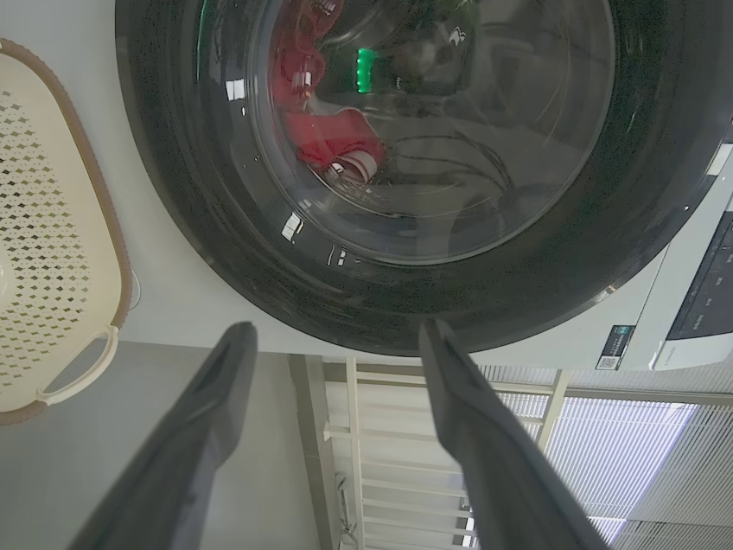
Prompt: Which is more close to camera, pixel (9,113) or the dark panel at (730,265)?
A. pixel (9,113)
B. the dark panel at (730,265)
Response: A.

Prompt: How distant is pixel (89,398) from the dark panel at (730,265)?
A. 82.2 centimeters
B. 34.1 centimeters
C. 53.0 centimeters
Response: A.

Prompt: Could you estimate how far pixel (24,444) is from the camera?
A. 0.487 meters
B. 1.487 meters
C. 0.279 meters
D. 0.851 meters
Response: A.

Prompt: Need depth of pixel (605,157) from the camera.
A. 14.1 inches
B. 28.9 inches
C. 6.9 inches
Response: A.

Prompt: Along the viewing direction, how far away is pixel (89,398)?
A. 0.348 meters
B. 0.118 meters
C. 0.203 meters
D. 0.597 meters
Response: D.

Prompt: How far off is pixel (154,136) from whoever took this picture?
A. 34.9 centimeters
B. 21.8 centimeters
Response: A.

